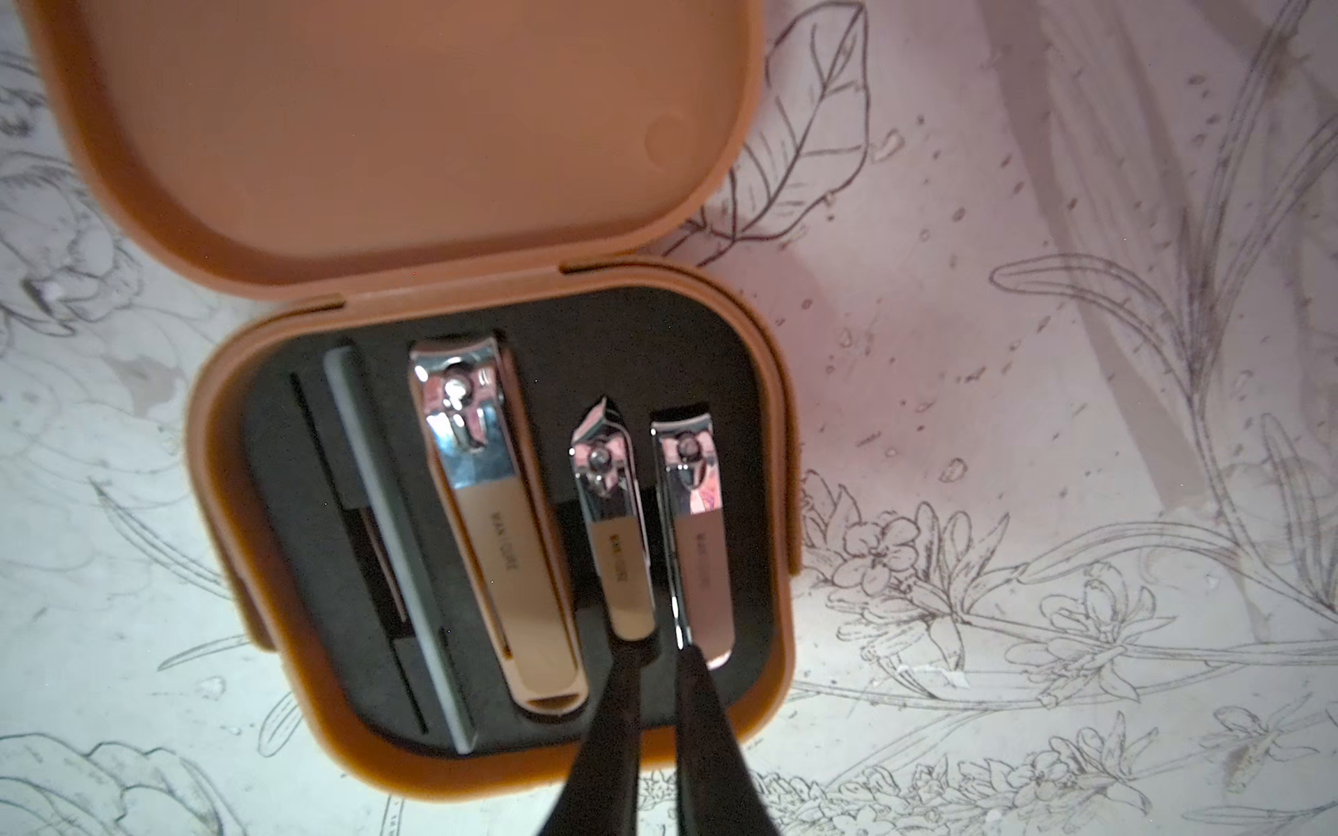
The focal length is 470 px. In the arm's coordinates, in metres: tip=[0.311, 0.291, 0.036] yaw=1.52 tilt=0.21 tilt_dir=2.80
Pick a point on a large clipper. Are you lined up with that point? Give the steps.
Large clipper: pixel (492, 520)
Where the gripper would land: (658, 633)
Gap right in the image ≈ -0.033 m
Gap up in the image ≈ 0.030 m
Image right, in the arm's axes = (cos(yaw), sin(yaw)) = (cos(1.52), sin(1.52)) = (0.051, 0.999)
Image up, in the arm's axes = (-sin(yaw), cos(yaw)) = (-0.999, 0.051)
Move = gap right × image right + gap up × image up = -0.033 × (0.051, 0.999) + 0.030 × (-0.999, 0.051) = (-0.032, -0.031) m
New position = tip + move = (0.311, 0.291) + (-0.032, -0.031) = (0.279, 0.260) m
Length of the move = √((-0.032)² + (-0.031)²) = 0.045 m
Lined up (within 0.02 m)? 0.045 ≥ 0.02, so no
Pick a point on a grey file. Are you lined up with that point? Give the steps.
Grey file: pixel (383, 520)
Where the gripper would land: (658, 633)
Gap right in the image ≈ -0.055 m
Gap up in the image ≈ 0.029 m
Image right, in the arm's axes = (cos(yaw), sin(yaw)) = (cos(1.52), sin(1.52)) = (0.051, 0.999)
Image up, in the arm's axes = (-sin(yaw), cos(yaw)) = (-0.999, 0.051)
Move = gap right × image right + gap up × image up = -0.055 × (0.051, 0.999) + 0.029 × (-0.999, 0.051) = (-0.032, -0.053) m
New position = tip + move = (0.311, 0.291) + (-0.032, -0.053) = (0.279, 0.238) m
Length of the move = √((-0.032)² + (-0.053)²) = 0.062 m
Lined up (within 0.02 m)? 0.062 ≥ 0.02, so no
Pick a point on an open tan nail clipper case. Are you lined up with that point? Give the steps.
Open tan nail clipper case: pixel (217, 471)
Where the gripper would land: (658, 633)
Gap right in the image ≈ -0.080 m
Gap up in the image ≈ 0.041 m
Image right, in the arm's axes = (cos(yaw), sin(yaw)) = (cos(1.52), sin(1.52)) = (0.051, 0.999)
Image up, in the arm's axes = (-sin(yaw), cos(yaw)) = (-0.999, 0.051)
Move = gap right × image right + gap up × image up = -0.080 × (0.051, 0.999) + 0.041 × (-0.999, 0.051) = (-0.045, -0.078) m
New position = tip + move = (0.311, 0.291) + (-0.045, -0.078) = (0.266, 0.213) m
Length of the move = √((-0.045)² + (-0.078)²) = 0.090 m
Lined up (within 0.02 m)? 0.090 ≥ 0.02, so no
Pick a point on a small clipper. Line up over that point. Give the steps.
Small clipper: pixel (700, 536)
Where the gripper would land: (658, 633)
Gap right in the image ≈ 0.008 m
Gap up in the image ≈ 0.024 m
Image right, in the arm's axes = (cos(yaw), sin(yaw)) = (cos(1.52), sin(1.52)) = (0.051, 0.999)
Image up, in the arm's axes = (-sin(yaw), cos(yaw)) = (-0.999, 0.051)
Move = gap right × image right + gap up × image up = 0.008 × (0.051, 0.999) + 0.024 × (-0.999, 0.051) = (-0.024, 0.009) m
New position = tip + move = (0.311, 0.291) + (-0.024, 0.009) = (0.287, 0.300) m
Length of the move = √((-0.024)² + 0.009²) = 0.026 m
Lined up before moving (within 0.02 m)? 0.026 ≥ 0.02, so no
